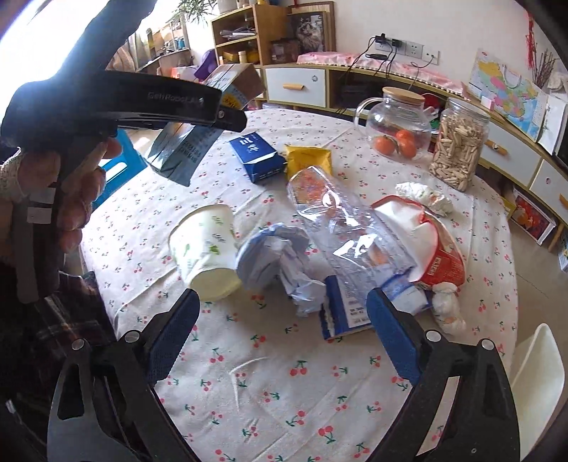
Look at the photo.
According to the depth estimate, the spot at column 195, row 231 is 204 mm from the camera.
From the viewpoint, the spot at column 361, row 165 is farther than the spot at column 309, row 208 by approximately 143 mm.
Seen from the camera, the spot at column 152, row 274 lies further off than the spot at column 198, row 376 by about 75 mm.
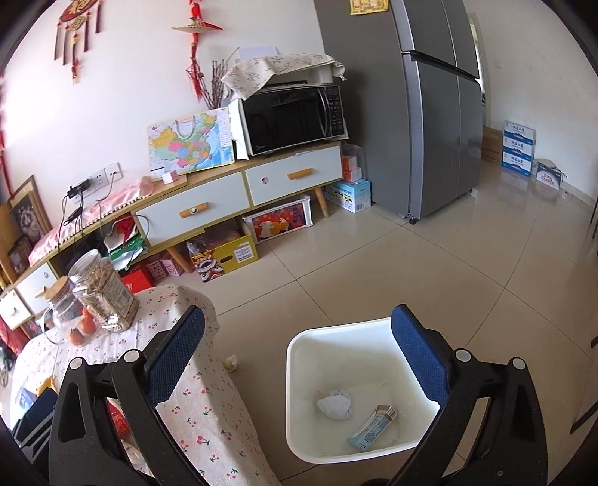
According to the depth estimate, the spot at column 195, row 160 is 918 mm from the camera.
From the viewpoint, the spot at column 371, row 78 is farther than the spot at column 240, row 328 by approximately 130 mm.
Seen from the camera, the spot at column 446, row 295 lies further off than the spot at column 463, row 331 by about 129 mm.
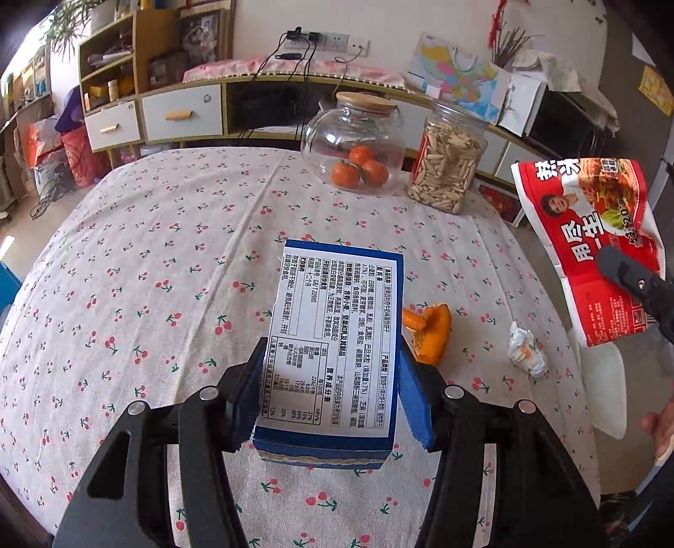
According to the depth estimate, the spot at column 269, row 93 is 706 mm from the camera.
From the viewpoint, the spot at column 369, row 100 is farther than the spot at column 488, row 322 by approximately 49 mm.
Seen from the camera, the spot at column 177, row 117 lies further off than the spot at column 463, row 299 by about 447 mm.
